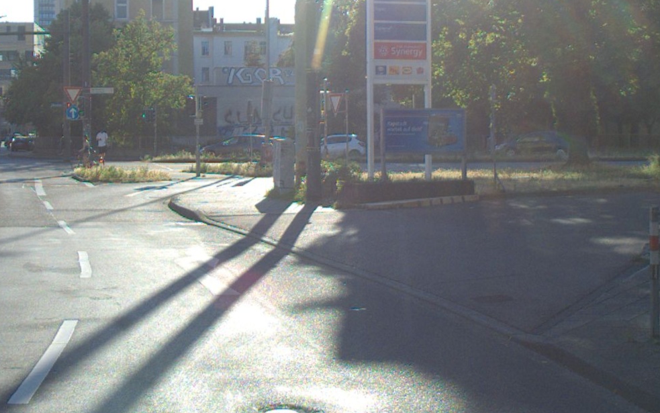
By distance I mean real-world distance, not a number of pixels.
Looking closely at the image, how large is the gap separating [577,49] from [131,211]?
14.9 metres

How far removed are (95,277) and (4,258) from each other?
9.04 ft

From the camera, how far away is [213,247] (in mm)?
16681

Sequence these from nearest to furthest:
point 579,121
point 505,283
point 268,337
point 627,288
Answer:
point 268,337 → point 627,288 → point 505,283 → point 579,121

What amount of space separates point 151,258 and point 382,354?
7.20m

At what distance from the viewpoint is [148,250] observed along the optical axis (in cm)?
1590

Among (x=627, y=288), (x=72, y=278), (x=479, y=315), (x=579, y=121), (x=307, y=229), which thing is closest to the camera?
(x=479, y=315)

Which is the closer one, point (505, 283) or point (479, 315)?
point (479, 315)

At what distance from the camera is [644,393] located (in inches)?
265

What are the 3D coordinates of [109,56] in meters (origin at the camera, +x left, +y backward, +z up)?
(15.24, -73.83, 9.81)

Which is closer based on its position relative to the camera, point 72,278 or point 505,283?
point 505,283

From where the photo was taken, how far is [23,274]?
12861 mm

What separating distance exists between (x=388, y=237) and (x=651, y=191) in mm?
11656

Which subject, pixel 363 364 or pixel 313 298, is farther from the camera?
pixel 313 298

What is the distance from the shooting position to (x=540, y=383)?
728 centimetres

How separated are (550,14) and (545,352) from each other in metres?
31.8

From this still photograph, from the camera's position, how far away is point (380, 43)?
29418mm

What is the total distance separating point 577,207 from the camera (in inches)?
813

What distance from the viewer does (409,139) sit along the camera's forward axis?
22.9 m

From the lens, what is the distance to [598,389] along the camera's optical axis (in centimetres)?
713

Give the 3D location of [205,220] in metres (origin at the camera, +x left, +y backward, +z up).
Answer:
(2.56, -22.21, -0.28)

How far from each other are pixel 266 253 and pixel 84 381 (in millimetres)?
8833

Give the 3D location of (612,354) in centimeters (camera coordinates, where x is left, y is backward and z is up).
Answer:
(-196, -769, -98)
